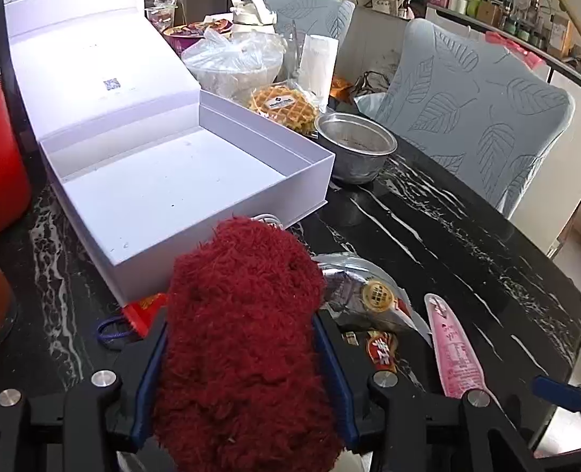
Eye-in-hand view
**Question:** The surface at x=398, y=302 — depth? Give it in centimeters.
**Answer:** Somewhere near 21.4 centimeters.

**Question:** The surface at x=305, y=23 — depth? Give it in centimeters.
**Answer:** Somewhere near 74.7 centimeters.

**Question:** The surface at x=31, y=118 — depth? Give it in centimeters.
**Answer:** Somewhere near 26.5 centimeters.

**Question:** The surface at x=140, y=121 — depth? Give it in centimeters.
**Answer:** Somewhere near 35.5 centimeters.

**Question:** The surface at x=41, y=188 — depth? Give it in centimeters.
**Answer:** Somewhere near 29.7 centimeters.

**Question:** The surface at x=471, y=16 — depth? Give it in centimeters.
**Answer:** Somewhere near 125.0 centimeters.

